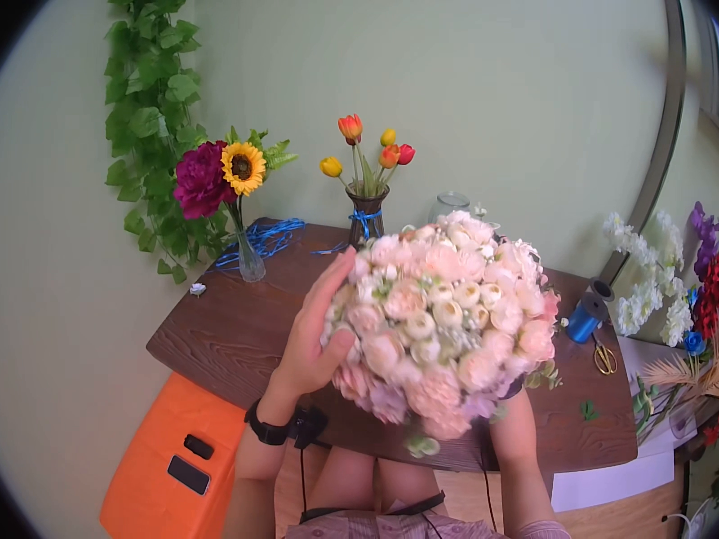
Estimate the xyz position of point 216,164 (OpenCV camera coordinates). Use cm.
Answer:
(-25.3, -18.5, 41.5)

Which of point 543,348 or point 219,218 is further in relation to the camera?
point 219,218

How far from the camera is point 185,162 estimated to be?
0.424 meters

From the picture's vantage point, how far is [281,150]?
52.5 centimetres

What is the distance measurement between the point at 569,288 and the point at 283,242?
2.848 ft

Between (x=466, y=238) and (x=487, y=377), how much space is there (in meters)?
0.127

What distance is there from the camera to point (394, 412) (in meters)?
0.245

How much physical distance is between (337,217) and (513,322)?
0.756m

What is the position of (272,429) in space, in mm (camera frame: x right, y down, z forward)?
(-107, 192, 281)

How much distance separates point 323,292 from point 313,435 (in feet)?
0.652

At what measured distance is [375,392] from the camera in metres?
0.241

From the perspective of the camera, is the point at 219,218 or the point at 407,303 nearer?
the point at 407,303

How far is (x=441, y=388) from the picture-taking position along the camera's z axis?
0.206 m

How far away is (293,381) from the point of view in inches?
9.98

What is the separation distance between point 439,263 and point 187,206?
1.476 ft

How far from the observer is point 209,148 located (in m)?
0.421

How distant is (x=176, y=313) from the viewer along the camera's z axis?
0.601m

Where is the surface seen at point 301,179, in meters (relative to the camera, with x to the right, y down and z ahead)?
(-0.204, -0.316, 0.920)

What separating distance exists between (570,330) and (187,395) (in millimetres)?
1139

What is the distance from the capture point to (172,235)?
71.8 cm
